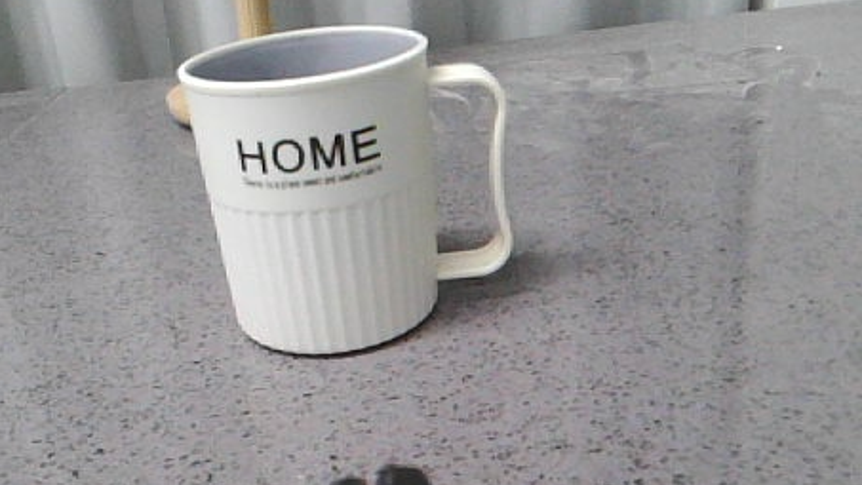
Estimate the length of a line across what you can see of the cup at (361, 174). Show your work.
True span ≈ 11.3 cm
Opposite edges: (326, 28), (401, 334)
Span in pixels = √((401 − 326)² + (334 − 28)²) = 315 px
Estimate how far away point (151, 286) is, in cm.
38.2
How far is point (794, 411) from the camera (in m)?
0.26
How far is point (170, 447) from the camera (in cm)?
27.5
